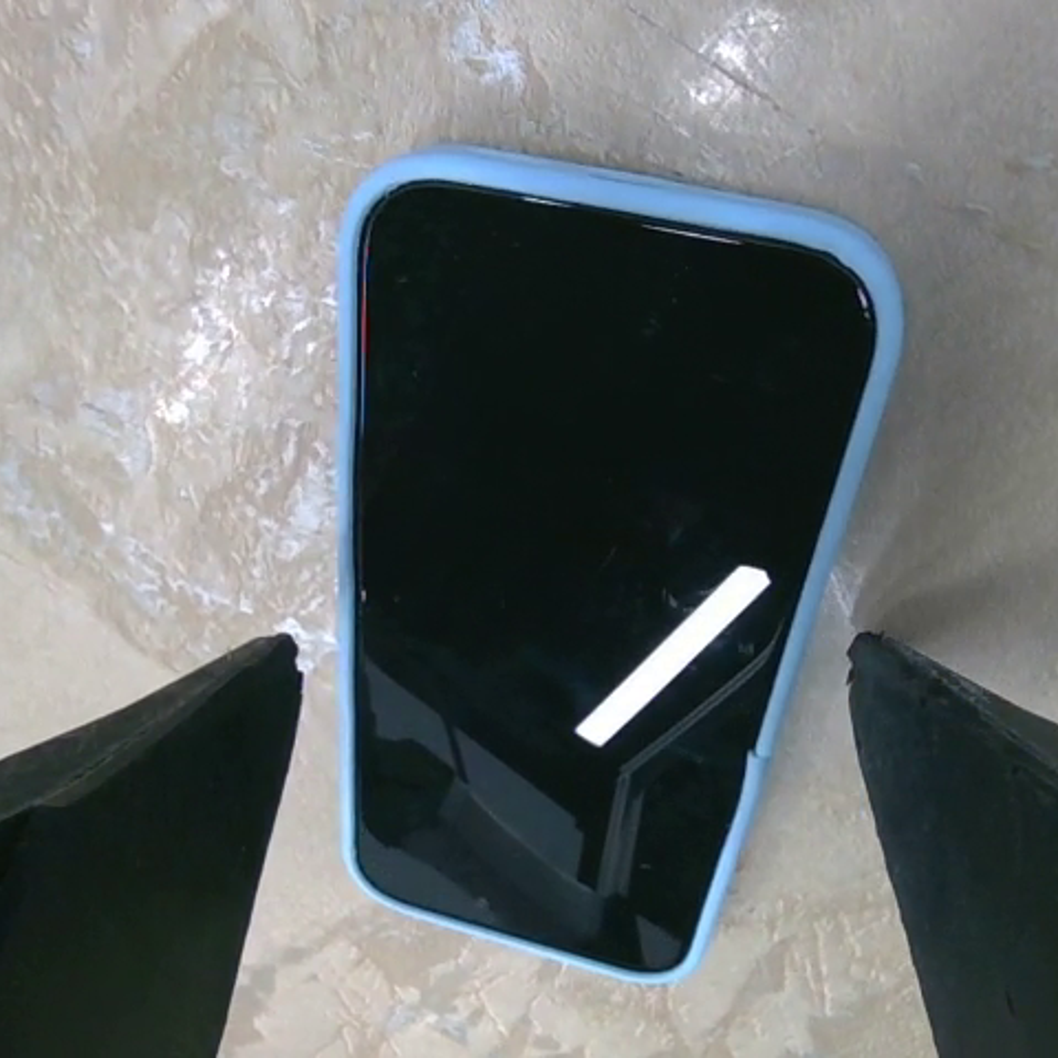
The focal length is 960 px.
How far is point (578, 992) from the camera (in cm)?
21.8
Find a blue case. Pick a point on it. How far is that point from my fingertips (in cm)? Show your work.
Where the fingertips would meet: at (565, 712), depth ≈ 14.8 cm
Blue case: at (499, 170), depth ≈ 12.0 cm
Ahead = object depth − fingertip depth = 12.0 − 14.8 = -2.8 cm
Right of the fingertips ≈ -0.8 cm
Down from the fingertips ≈ -7.3 cm
Straight-line distance = √(ahead² + right² + down²) = √((-2.8)² + (-0.8)² + (-7.3)²) = 7.9 cm
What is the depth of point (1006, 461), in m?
0.133
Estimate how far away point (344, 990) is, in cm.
24.2
